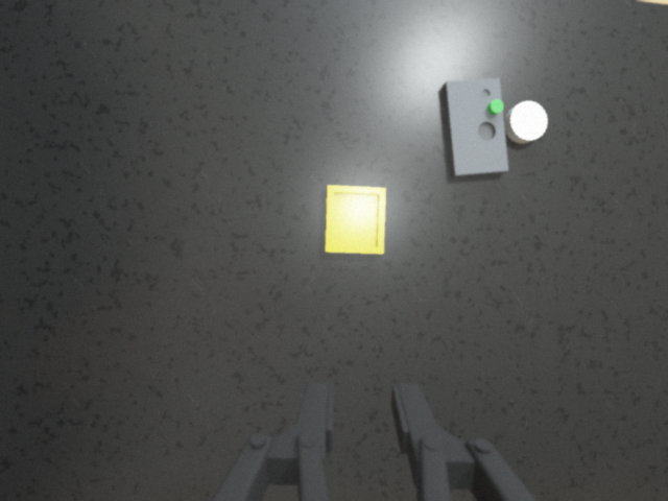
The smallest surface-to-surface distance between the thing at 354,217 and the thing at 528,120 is 20.1 cm.
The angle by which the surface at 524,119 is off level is 0 deg.
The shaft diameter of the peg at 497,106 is 1.8 cm.
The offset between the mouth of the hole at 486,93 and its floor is 0.3 cm.
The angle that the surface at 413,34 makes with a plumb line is 90 deg.
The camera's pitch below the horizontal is 84 deg.
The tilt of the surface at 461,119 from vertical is 90 deg.
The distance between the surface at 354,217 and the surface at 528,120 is 28.2 cm.
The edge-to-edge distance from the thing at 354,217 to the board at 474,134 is 10.1 cm.
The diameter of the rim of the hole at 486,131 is 2.6 cm.
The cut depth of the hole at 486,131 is 0.6 cm.
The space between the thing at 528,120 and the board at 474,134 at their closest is 0.8 cm.
